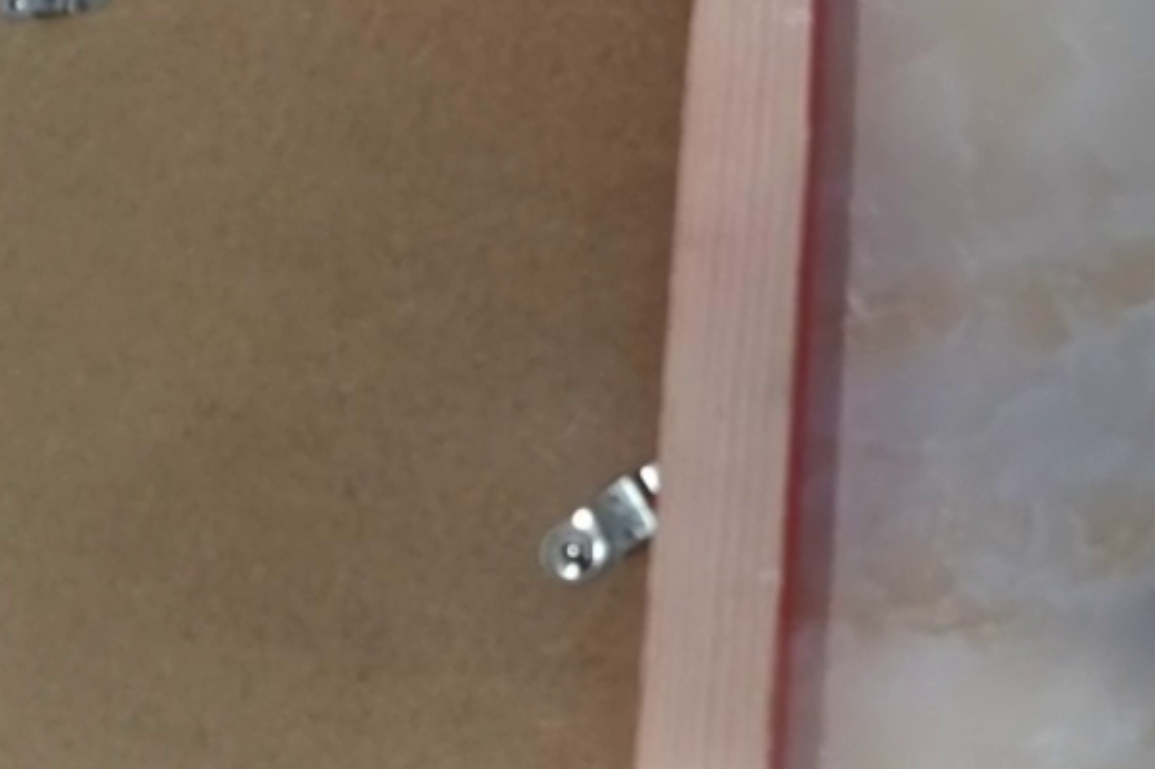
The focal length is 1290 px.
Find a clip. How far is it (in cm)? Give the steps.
Pixel: (601, 530)
Opposite edges: (553, 571), (660, 488)
Apparent size = sqrt((660 - 553)^2 + (571 - 488)^2) = 135 px
Real size: about 1.8 cm
Distance from the camera = focal length * real size / apparent size = 1290 * 1.8 / 135 = 17.2 cm
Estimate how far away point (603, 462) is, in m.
0.17
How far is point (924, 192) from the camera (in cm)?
17.7
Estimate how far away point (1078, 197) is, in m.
0.17
